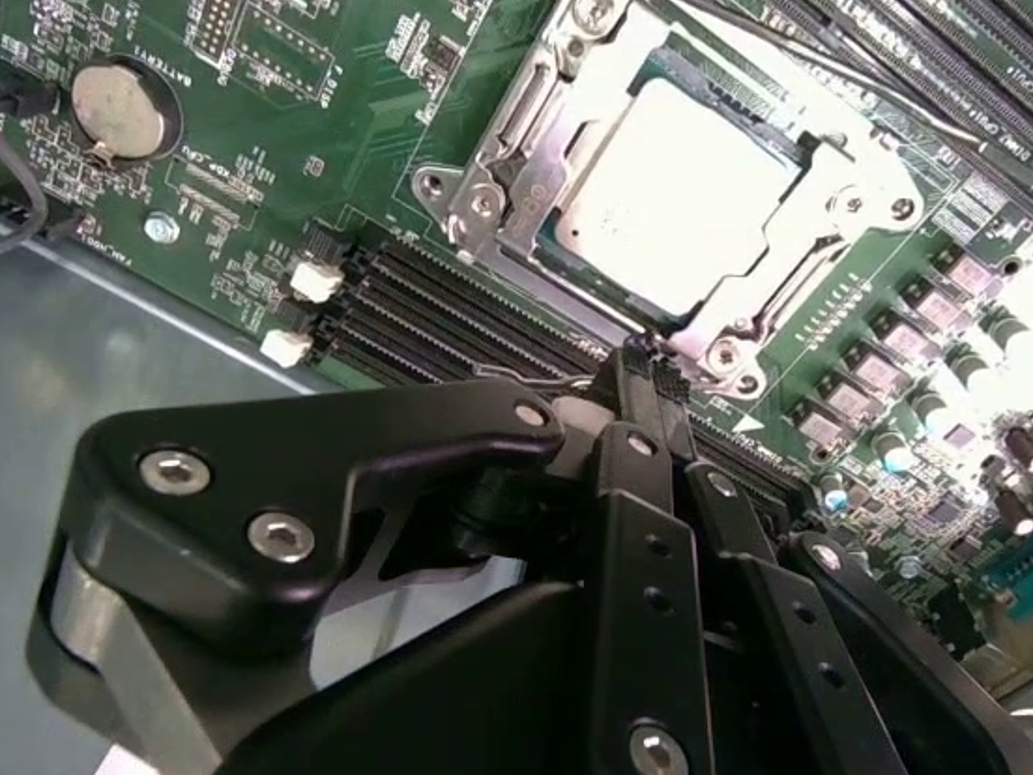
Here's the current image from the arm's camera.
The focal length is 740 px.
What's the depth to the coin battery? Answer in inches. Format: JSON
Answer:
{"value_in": 6.3}
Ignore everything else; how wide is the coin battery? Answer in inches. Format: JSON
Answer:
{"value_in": 0.9}
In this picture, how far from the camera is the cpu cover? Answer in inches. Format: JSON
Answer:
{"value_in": 6.6}
